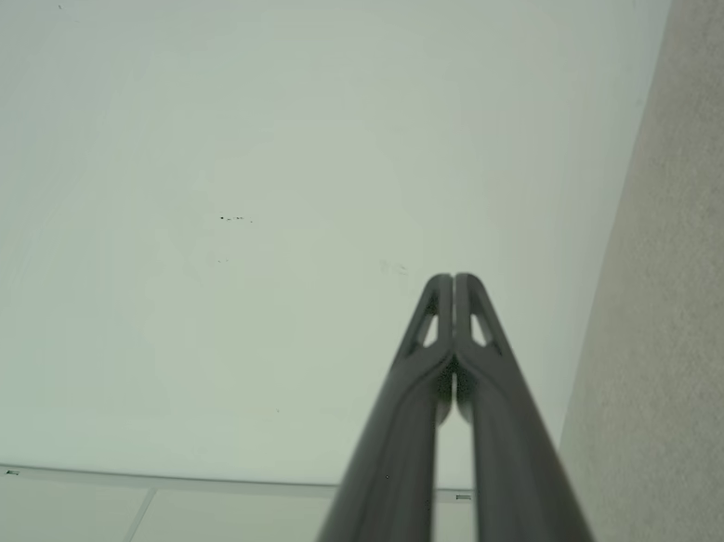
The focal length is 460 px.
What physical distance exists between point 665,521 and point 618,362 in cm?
13.5

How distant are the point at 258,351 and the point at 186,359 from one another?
0.13 m

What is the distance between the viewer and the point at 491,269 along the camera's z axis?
0.68 metres

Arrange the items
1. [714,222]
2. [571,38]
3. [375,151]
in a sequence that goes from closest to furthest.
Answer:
[714,222], [571,38], [375,151]

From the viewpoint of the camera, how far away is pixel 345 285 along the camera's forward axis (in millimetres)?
736

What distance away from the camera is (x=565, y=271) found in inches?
25.88

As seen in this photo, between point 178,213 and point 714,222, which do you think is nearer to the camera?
point 714,222

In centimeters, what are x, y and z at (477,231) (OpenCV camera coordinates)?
(16.7, -5.9, 65.1)

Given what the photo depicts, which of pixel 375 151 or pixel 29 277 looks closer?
pixel 375 151

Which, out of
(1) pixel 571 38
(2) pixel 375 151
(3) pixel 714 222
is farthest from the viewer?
(2) pixel 375 151

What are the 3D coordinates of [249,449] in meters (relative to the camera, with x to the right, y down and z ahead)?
(-0.221, 0.357, 0.974)

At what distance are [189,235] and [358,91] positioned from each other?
0.33 m

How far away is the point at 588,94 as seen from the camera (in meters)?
0.51

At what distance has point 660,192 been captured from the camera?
0.29 m

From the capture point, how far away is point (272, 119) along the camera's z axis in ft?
1.99

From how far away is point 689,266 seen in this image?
9.46 inches

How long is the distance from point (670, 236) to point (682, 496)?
0.16m

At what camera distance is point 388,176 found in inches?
24.74

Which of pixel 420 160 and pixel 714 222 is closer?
pixel 714 222

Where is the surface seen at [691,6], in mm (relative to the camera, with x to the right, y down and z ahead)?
(205, -168, 246)

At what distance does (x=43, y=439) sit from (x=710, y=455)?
3.880ft

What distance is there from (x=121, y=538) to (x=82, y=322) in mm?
373

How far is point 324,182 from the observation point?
64.4cm
